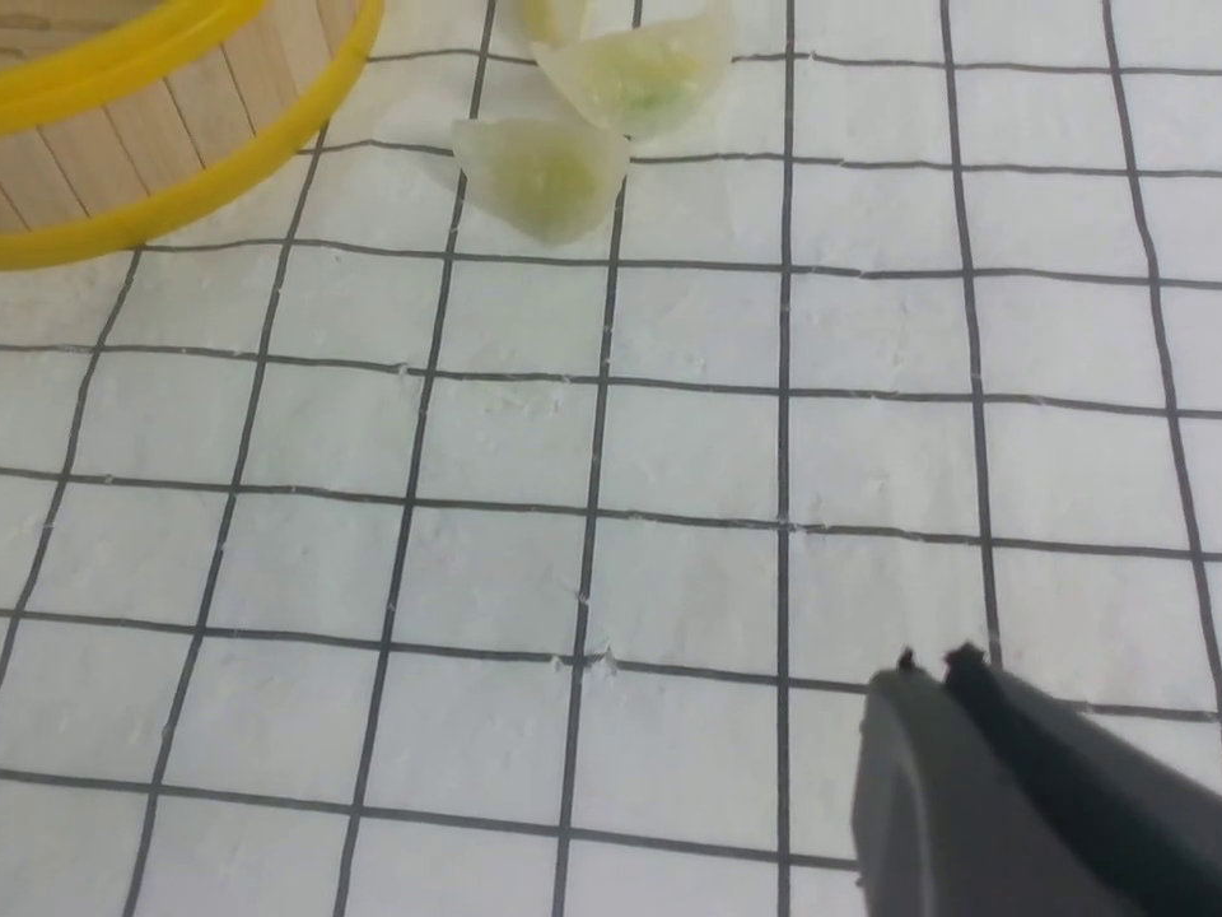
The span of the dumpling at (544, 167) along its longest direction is 2 inches.
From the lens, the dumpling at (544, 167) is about 13 inches away.
